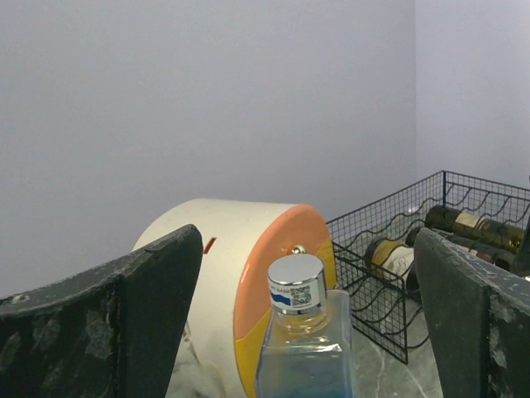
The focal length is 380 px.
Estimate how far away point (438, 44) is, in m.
0.841
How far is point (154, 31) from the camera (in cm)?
55.3
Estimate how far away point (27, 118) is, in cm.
48.3
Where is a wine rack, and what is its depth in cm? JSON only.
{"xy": [386, 310], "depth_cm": 63.5}
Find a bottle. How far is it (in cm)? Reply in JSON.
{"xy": [306, 359], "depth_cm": 20.3}
